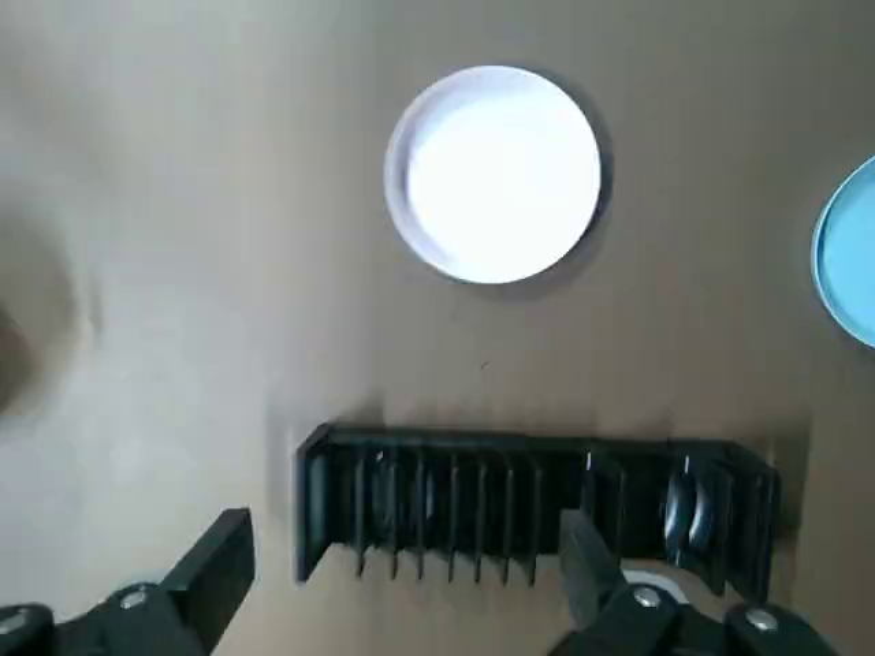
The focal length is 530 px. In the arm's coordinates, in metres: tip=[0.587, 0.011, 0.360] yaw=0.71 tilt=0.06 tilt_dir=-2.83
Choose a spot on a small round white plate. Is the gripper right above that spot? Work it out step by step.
Small round white plate: pixel (492, 171)
Going straight down, the gripper lands at: (450, 352)
Error right in the picture ≈ 0.040 m
Error up in the picture ≈ 0.168 m
Picture right, in the arm's axes = (cos(yaw), sin(yaw)) = (cos(0.71), sin(0.71)) = (0.758, 0.652)
Picture up, in the arm's axes = (-sin(yaw), cos(yaw)) = (-0.652, 0.758)
Move = error right × picture right + error up × picture up = 0.040 × (0.758, 0.652) + 0.168 × (-0.652, 0.758) = (-0.079, 0.153) m
Target = tip + move = (0.587, 0.011) + (-0.079, 0.153) = (0.508, 0.164) m
Length of the move = √((-0.079)² + 0.153²) = 0.172 m
Lined up (within 0.02 m)? 0.172 ≥ 0.02, so no
